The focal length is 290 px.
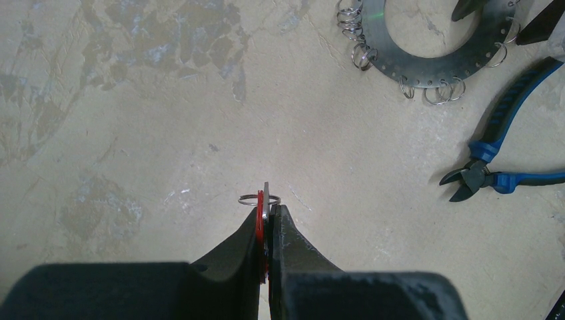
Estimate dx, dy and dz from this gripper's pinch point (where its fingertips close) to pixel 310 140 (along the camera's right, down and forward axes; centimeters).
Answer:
(3.1, -4.6, 13.1)

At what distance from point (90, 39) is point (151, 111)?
94 millimetres

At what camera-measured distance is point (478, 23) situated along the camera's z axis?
0.846 feet

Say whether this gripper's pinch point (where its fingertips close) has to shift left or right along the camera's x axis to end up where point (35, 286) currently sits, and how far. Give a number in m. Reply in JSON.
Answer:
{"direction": "left", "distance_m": 0.020}

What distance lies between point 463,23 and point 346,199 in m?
0.196

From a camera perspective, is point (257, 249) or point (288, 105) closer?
point (257, 249)

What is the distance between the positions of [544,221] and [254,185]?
0.928 ft

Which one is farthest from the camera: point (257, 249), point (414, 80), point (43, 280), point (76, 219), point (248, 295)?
point (76, 219)

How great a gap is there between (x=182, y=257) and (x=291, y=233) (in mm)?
235

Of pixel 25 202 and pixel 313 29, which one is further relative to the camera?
pixel 25 202

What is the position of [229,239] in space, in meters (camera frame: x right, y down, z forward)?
(-0.019, 0.026, 0.096)

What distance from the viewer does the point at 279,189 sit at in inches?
11.21

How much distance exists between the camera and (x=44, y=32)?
28.6cm

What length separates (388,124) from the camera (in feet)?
0.897

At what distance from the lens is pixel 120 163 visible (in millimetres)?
292

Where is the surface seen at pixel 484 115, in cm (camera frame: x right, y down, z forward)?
(18.7, -4.5, 26.7)

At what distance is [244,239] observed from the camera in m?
0.096

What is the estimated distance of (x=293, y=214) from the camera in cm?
28.6

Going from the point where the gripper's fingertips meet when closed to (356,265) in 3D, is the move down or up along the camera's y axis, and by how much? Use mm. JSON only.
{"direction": "down", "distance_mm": 79}

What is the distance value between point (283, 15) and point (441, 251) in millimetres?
276

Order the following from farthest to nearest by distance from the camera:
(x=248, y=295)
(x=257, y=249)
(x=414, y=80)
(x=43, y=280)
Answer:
1. (x=414, y=80)
2. (x=257, y=249)
3. (x=248, y=295)
4. (x=43, y=280)

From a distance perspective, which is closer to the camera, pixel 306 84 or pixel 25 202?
pixel 306 84

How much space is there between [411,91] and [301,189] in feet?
0.459

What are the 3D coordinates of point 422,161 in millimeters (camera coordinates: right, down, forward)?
(131, -1, 274)

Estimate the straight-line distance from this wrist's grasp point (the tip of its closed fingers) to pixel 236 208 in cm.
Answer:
14.9

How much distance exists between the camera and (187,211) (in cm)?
29.2

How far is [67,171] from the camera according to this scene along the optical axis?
0.973 feet
